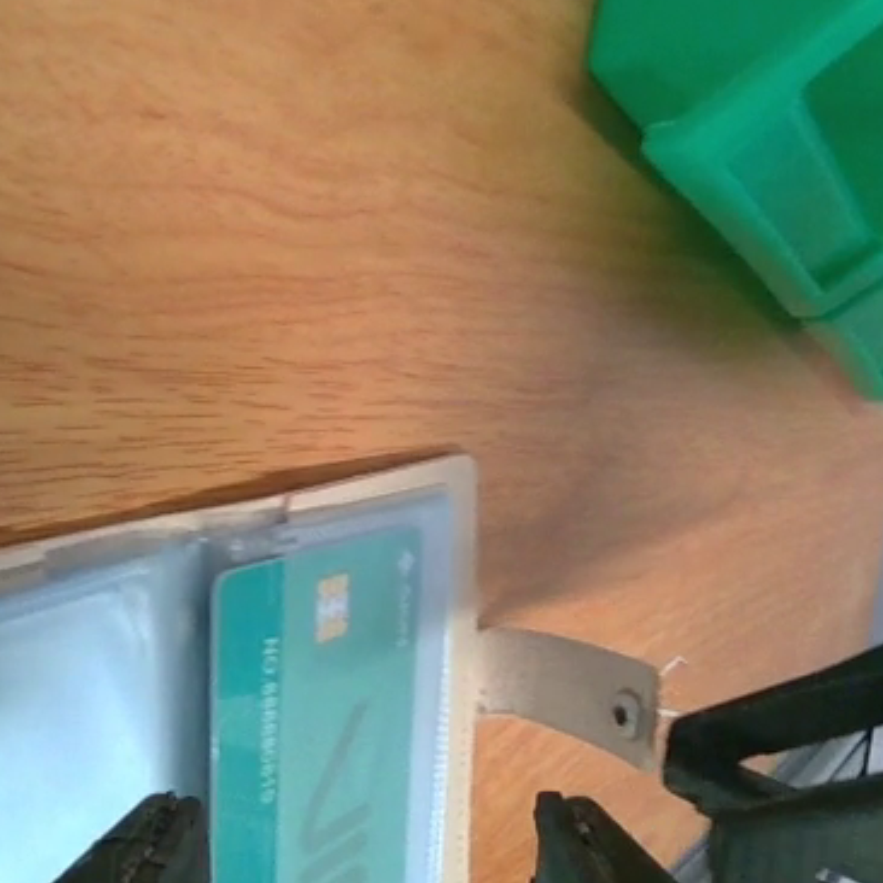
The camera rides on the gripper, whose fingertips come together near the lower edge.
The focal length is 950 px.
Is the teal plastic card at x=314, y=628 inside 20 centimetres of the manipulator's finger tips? Yes.
